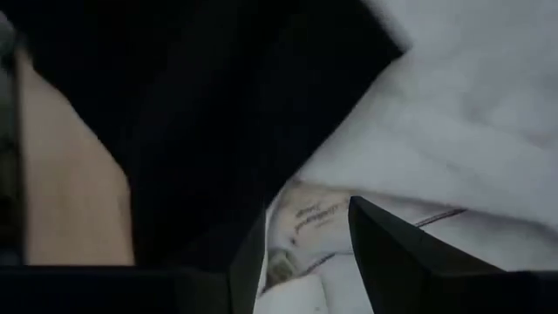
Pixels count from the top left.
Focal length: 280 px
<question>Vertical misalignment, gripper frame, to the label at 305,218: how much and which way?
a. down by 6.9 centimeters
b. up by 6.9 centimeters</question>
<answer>a.</answer>
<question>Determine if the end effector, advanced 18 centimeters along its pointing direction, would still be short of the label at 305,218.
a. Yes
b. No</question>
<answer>b.</answer>
